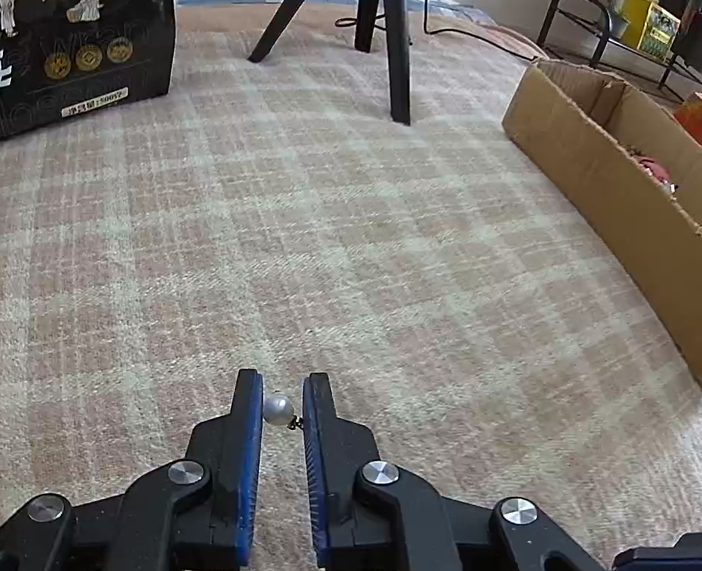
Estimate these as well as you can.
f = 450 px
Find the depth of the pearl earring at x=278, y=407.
14.8 cm
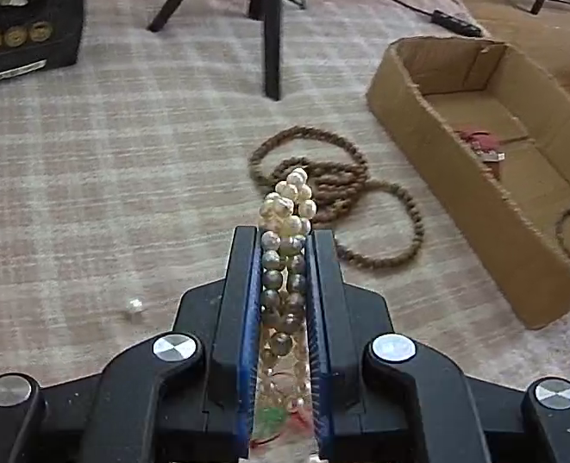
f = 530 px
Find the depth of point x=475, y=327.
33.1 cm
